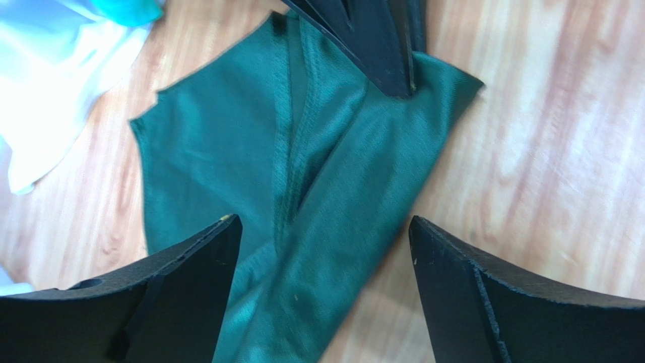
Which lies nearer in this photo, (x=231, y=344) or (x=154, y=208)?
(x=231, y=344)

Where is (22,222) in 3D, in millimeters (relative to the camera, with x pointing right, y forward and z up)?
(-381, 406, -47)

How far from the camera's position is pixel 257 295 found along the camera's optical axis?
0.189m

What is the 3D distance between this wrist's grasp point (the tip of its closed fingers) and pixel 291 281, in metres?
0.039

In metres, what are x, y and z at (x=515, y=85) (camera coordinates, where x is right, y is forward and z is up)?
(0.080, 0.138, 0.042)

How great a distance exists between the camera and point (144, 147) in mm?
274

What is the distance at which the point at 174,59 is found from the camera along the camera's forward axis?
0.271m

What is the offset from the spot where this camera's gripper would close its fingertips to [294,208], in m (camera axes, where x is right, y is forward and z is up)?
(-0.018, 0.036, 0.005)

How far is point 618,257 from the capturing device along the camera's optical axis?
0.381 ft

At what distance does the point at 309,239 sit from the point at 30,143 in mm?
413

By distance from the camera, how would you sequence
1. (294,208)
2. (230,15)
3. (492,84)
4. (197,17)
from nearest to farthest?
(492,84) → (294,208) → (230,15) → (197,17)

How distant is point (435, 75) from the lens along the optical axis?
0.137m

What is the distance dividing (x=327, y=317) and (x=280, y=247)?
4.5 centimetres

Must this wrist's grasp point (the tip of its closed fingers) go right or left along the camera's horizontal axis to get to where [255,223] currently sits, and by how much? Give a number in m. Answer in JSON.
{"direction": "left", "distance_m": 0.044}

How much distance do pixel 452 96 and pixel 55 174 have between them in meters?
0.433

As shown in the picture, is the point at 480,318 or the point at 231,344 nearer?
the point at 480,318

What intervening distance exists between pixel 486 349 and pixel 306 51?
0.171 meters

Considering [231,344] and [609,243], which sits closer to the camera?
[609,243]

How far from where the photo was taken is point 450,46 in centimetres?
15.4

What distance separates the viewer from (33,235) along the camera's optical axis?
385 mm

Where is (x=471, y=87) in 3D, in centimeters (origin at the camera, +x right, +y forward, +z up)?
(6.2, 14.0, 4.2)

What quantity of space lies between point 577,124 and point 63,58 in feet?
1.442

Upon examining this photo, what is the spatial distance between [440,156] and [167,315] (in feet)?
0.410

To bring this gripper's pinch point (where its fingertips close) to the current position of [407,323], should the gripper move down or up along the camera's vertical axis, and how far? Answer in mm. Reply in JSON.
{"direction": "down", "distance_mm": 46}

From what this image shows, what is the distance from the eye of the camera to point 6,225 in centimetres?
43.2

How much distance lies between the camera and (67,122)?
0.345 m

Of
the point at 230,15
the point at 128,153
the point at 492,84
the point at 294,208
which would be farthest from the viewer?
the point at 128,153
